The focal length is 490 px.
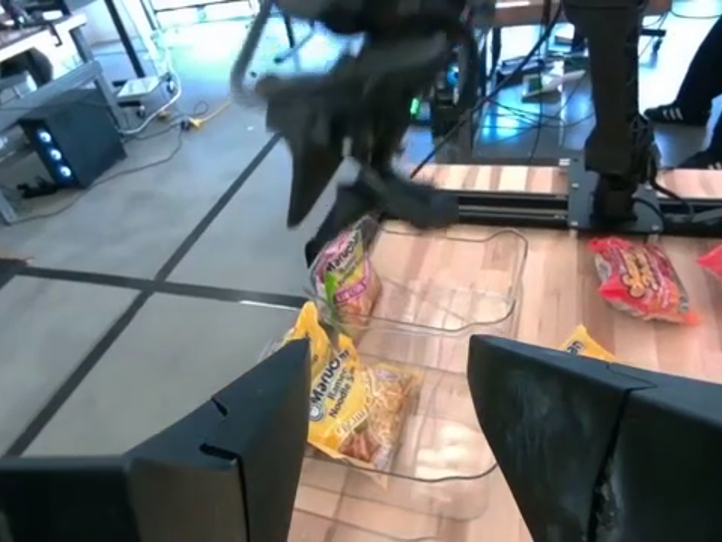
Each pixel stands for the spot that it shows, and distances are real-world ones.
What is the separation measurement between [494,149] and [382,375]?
7.761ft

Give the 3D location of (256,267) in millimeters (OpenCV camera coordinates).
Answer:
(-483, -17, 2232)

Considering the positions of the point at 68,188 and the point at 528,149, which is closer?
the point at 528,149

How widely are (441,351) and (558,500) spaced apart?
57.1 cm

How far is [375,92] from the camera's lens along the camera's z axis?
312mm

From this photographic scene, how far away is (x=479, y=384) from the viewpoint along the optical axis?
0.324 feet

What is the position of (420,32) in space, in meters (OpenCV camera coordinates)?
(0.036, -0.147, 0.301)

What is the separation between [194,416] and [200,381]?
5.954 feet

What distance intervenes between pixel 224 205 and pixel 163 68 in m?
2.725

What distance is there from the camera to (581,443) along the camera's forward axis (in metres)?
0.064

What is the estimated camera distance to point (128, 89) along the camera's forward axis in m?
4.307

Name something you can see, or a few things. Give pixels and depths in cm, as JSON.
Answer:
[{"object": "red packets", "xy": [640, 279], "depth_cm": 60.2}]

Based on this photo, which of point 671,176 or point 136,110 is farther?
point 136,110

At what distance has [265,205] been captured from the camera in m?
2.652

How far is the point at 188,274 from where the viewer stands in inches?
89.51

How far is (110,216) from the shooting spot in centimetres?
288.1

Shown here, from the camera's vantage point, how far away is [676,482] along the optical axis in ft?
0.158

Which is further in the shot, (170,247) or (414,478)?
(170,247)
